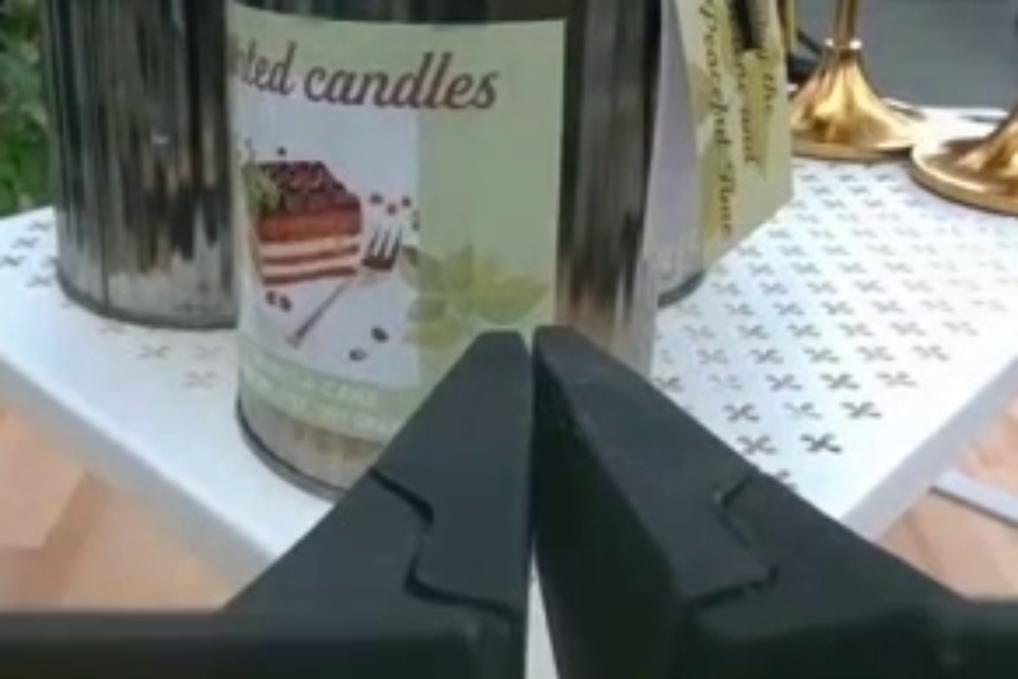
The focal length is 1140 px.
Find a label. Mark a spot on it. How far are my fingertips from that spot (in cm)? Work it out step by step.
Where the fingertips would meet: pixel (534, 373), depth ~ 10.9 cm
Label: pixel (400, 120), depth ~ 15.7 cm
Ahead = object depth - fingertip depth = 15.7 - 10.9 = 4.8 cm
Right of the fingertips ~ -1.4 cm
Down from the fingertips ~ -2.7 cm
Total distance = sqrt(ahead**2 + right**2 + down**2) = sqrt(4.8**2 + (-1.4)**2 + (-2.7)**2) = 5.7 cm
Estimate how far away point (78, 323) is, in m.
0.24
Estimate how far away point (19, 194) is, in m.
0.60
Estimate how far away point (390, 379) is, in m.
0.17
